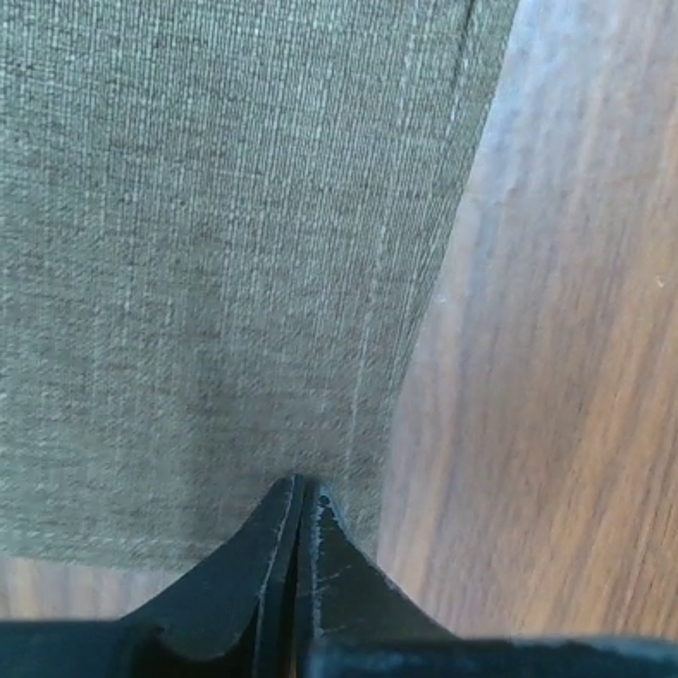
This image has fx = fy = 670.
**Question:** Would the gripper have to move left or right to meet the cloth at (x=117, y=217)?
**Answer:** left

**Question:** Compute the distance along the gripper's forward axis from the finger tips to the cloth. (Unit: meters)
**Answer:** approx. 0.027 metres

